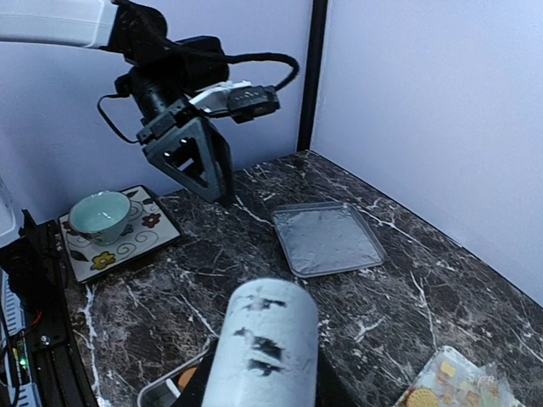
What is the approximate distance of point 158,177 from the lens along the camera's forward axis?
653 millimetres

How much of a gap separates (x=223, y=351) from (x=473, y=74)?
2.056 ft

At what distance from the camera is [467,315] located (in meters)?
0.40

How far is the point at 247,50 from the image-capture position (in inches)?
24.28

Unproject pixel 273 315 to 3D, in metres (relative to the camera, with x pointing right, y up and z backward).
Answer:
(0.003, -0.033, -0.082)

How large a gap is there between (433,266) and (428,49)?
0.45 m

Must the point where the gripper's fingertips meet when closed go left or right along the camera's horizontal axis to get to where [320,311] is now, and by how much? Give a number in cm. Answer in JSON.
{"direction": "right", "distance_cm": 8.4}

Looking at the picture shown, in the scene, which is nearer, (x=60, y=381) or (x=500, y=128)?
(x=60, y=381)

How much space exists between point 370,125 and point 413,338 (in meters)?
0.51

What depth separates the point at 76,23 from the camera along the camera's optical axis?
0.688 feet

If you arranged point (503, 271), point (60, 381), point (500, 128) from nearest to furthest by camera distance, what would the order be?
point (60, 381)
point (500, 128)
point (503, 271)

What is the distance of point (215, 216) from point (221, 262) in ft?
0.40

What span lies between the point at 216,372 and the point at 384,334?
15.42 inches

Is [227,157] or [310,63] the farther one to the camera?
[310,63]

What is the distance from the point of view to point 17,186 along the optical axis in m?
0.44

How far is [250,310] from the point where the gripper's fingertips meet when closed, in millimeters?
22

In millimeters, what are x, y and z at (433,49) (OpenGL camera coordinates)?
(354, 322, -477)

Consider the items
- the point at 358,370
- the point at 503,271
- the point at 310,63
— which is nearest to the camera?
the point at 358,370

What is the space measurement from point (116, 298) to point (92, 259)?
0.10 m

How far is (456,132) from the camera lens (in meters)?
0.50

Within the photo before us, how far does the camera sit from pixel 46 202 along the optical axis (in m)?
0.50

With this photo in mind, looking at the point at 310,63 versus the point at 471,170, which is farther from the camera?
the point at 310,63

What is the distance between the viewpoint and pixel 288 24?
63.9 cm

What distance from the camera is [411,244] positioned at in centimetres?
53.7

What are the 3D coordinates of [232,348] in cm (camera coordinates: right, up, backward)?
(-0.9, -4.0, -7.4)

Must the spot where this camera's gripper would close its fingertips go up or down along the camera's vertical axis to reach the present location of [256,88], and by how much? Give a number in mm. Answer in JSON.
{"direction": "up", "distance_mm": 170}

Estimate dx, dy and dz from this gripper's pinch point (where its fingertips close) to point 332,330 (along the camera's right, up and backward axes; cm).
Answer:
(9.8, -13.0, -29.0)
